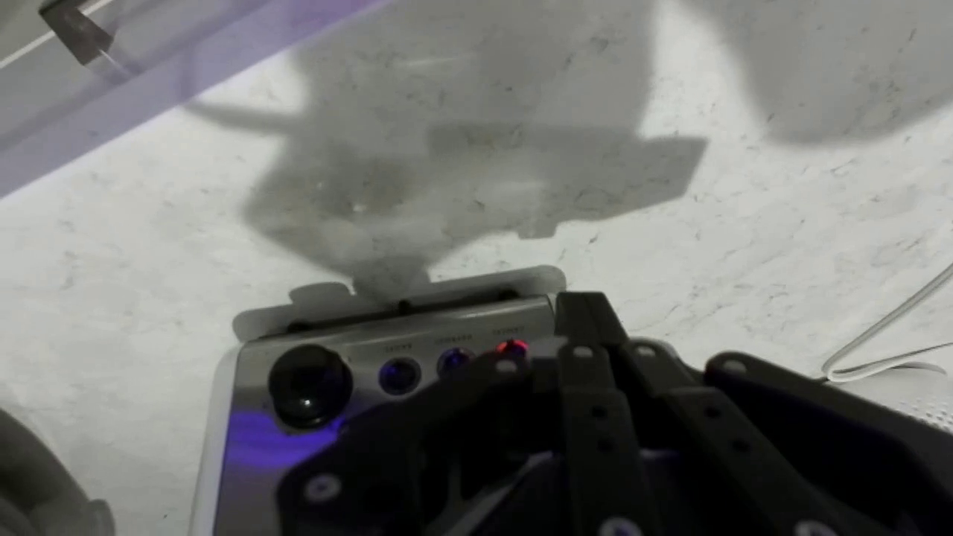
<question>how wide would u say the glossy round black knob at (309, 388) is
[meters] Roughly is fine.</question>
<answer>Close to 0.03 m.</answer>
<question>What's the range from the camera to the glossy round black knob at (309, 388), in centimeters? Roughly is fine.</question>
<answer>Around 19 cm.</answer>
